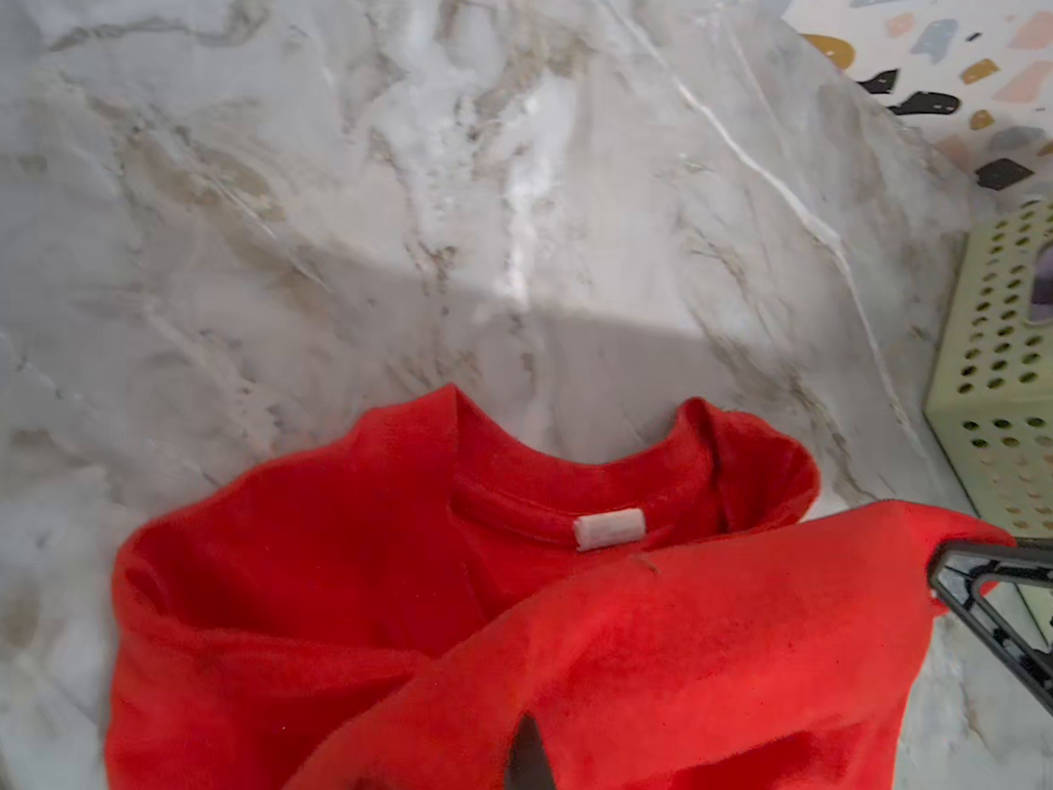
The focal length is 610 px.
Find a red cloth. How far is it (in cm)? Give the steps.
Location: (373, 603)
Edges: (120, 655), (923, 655)
Apparent span = 923 − 120 = 803 px
Real span ≈ 21.7 cm
Depth = focal length × real span ÷ apparent span = 610 × 21.7 ÷ 803 = 16.5 cm
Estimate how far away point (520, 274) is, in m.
0.216
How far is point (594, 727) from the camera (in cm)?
10.9
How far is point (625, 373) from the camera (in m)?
0.241
